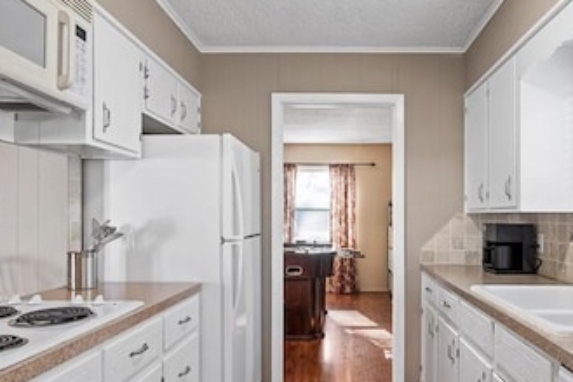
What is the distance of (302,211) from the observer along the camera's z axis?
8.18 metres

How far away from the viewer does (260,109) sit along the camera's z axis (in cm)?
369

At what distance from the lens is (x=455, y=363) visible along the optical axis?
240cm

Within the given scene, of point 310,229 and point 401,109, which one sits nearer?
point 401,109

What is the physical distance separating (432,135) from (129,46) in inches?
81.1

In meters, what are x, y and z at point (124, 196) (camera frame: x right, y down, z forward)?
(-0.82, 0.03, 2.73)

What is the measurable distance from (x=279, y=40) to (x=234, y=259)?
1.59 metres

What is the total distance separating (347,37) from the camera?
339cm

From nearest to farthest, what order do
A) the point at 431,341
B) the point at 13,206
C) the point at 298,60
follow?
the point at 13,206
the point at 431,341
the point at 298,60

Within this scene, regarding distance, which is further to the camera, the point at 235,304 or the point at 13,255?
the point at 235,304

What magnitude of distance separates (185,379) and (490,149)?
2.04 m

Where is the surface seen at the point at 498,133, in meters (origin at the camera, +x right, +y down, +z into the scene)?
(1.17, -0.31, 2.66)

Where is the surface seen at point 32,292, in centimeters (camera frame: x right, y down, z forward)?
(-107, 44, 227)

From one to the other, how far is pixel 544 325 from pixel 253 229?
2.15m

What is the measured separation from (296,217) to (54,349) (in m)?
6.86

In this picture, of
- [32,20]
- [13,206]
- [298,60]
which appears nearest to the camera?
[32,20]

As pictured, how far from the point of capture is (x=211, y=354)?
2684 millimetres

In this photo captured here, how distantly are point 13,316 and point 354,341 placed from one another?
12.1ft

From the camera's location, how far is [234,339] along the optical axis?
9.16 ft

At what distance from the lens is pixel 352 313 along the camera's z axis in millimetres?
6398

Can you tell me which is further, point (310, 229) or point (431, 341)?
point (310, 229)

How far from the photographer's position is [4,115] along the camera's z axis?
2020mm

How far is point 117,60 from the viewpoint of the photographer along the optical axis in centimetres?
238
